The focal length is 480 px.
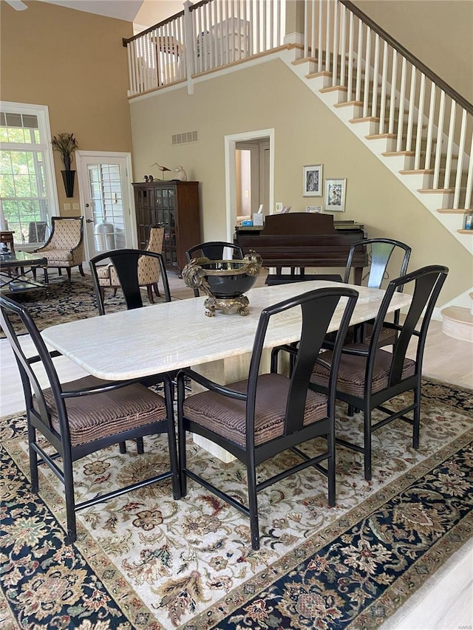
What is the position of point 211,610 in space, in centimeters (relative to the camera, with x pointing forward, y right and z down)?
(155, -8, 95)

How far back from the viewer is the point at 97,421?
186 centimetres

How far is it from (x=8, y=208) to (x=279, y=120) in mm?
4721

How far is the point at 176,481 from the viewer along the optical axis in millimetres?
2104

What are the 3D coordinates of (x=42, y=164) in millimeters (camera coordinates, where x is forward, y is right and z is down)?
(8219, -3318, -2579)

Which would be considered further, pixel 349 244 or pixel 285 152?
pixel 285 152

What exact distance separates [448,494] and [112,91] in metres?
8.70

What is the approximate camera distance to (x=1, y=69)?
7469 mm

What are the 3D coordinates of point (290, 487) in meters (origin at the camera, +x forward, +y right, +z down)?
(2.21, 0.25, 0.79)

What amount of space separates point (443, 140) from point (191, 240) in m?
3.96

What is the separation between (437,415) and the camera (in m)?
2.89

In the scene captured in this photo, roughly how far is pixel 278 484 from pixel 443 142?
505 centimetres

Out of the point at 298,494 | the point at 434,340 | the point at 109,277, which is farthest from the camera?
the point at 109,277

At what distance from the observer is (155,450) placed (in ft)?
8.32

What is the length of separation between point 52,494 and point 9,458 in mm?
466

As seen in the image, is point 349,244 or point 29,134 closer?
point 349,244

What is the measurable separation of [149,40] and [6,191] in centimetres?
355

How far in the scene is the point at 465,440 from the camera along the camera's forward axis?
2594 millimetres

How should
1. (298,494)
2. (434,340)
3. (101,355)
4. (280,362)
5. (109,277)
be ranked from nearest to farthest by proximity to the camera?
(101,355)
(298,494)
(280,362)
(434,340)
(109,277)

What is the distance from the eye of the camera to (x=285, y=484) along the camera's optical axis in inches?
88.0

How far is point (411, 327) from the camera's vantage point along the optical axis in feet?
7.41

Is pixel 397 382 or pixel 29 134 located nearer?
pixel 397 382

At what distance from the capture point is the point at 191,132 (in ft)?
25.3
